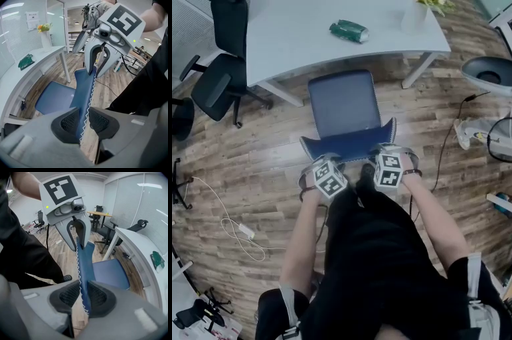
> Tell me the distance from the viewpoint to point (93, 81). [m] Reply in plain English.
Point (93, 81) sits about 0.138 m away.
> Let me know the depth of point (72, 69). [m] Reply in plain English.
Somewhere near 1.419 m.
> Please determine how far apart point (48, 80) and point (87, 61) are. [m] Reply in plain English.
About 1.368 m.
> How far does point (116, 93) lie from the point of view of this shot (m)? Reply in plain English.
About 0.995 m from the camera.
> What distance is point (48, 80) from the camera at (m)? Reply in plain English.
Roughly 1.136 m.
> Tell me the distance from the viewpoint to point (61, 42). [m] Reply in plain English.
About 1.674 m from the camera.
